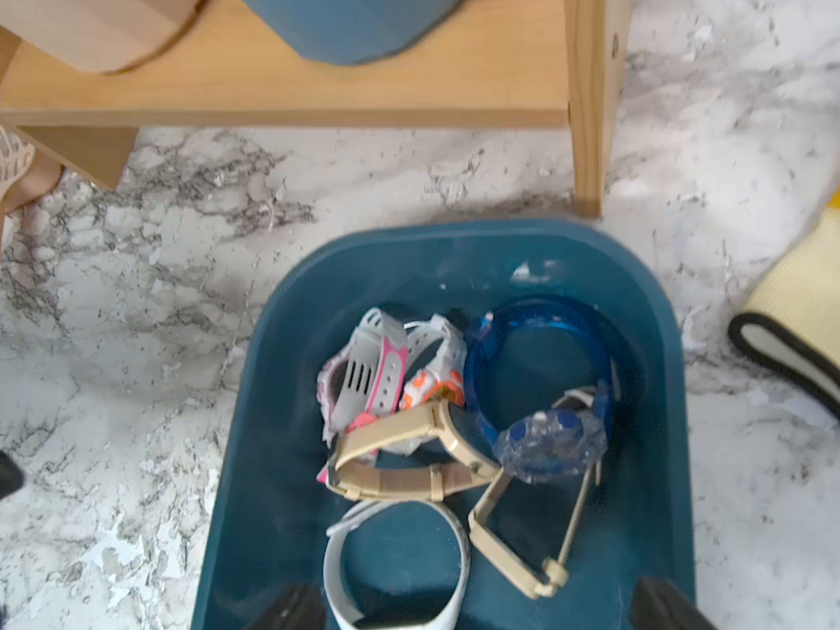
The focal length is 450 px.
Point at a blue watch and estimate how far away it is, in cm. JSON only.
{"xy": [550, 445], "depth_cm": 16.2}
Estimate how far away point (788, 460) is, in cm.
18.2
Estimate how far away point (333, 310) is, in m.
0.207
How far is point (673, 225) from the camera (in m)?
0.218
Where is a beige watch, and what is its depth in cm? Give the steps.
Position in the image: (426, 422)
Endpoints: (391, 415), (421, 500)
Size in the image = sqrt((421 - 391)^2 + (500 - 415)^2) = 90 px
True size: about 4.0 cm
Depth = focal length * true size / size in the image = 450 * 4.0 / 90 = 20.0 cm
